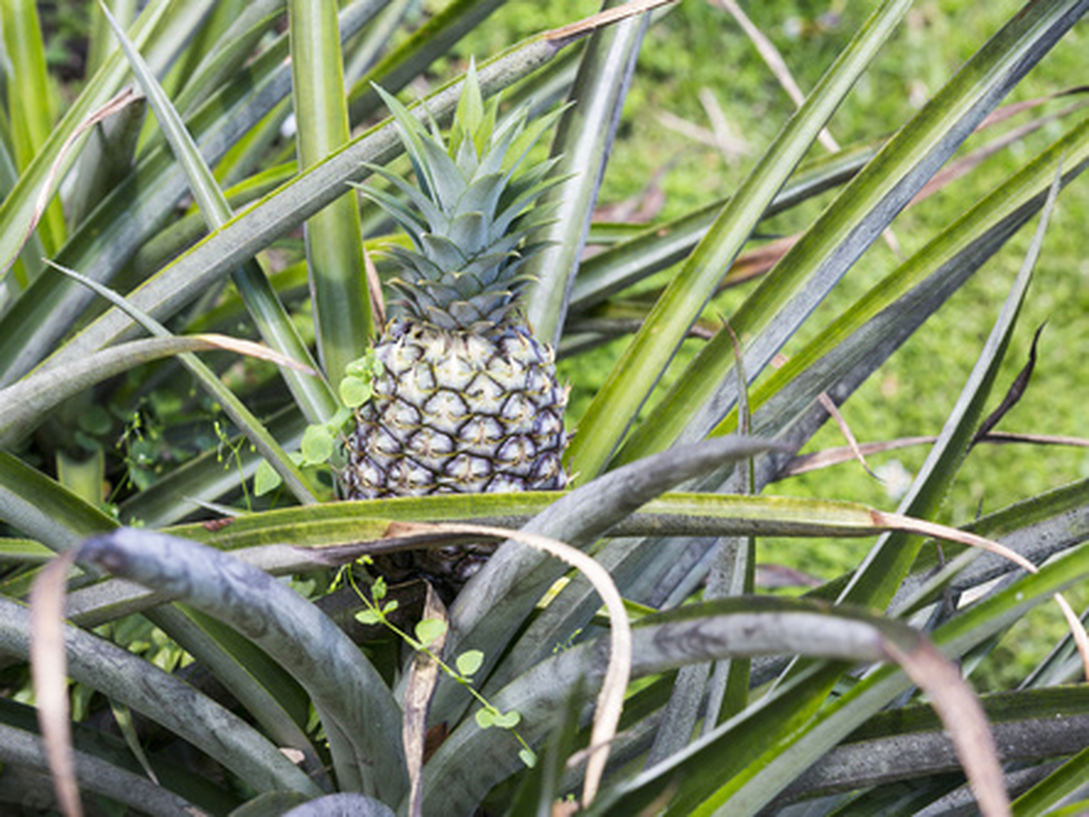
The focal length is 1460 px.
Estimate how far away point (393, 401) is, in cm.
75.7
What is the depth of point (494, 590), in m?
0.683
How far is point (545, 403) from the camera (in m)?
0.764
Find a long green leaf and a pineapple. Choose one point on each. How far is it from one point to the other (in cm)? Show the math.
Long green leaf: pixel (280, 641), depth: about 61.3 cm
Pineapple: pixel (459, 329), depth: about 76.0 cm
Gap in the image plane: about 15.7 cm
Depth gap = 76.0 - 61.3 = 14.7 cm
Straight-line distance = sqrt(gap in the image plane^2 + depth gap^2) = sqrt(15.7^2 + 14.7^2) = 21.5 cm
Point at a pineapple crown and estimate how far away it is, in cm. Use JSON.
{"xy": [467, 212], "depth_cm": 71.1}
